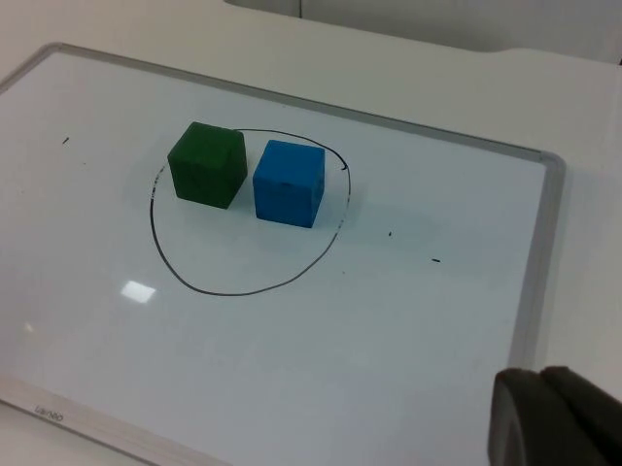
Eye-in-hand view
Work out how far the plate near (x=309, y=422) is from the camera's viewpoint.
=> There isn't a plate in this view.
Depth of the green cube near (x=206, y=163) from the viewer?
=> 480mm.
